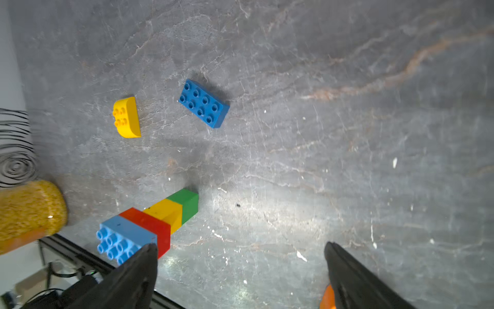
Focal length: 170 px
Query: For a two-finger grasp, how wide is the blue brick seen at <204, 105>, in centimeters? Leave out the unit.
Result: 3.3
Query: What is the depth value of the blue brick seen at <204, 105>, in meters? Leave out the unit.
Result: 0.225
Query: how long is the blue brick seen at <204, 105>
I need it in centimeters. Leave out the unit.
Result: 6.7
